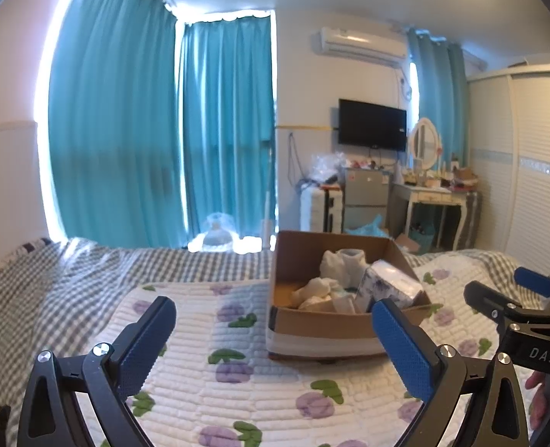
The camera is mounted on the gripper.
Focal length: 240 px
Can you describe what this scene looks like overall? This is a bedroom seen from over a bed, with an open cardboard box of packages resting on a floral quilt. Behind it are long teal curtains, a wall-mounted screen, an air conditioner and a small table with a mirror. Dark gripper jaws with blue pads reach in from the bottom of the view.
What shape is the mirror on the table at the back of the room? The mirror is oval.
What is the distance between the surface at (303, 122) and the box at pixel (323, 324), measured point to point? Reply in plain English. Roughly 2.03 m.
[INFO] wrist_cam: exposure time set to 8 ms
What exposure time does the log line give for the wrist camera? The exposure time is 8 ms.
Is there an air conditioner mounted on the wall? Yes, a white air conditioner is mounted high on the wall.
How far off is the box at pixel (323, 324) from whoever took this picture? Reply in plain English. I'd estimate 0.24 m.
